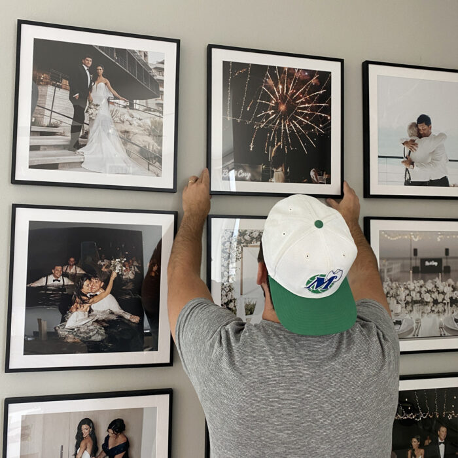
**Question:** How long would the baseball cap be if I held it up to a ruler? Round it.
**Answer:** Roughly 1 ft.

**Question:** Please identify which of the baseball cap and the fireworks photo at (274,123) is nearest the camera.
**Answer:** The baseball cap, by the look of it.

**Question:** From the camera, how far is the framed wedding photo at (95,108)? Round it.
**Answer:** Roughly 5 ft from the viewpoint.

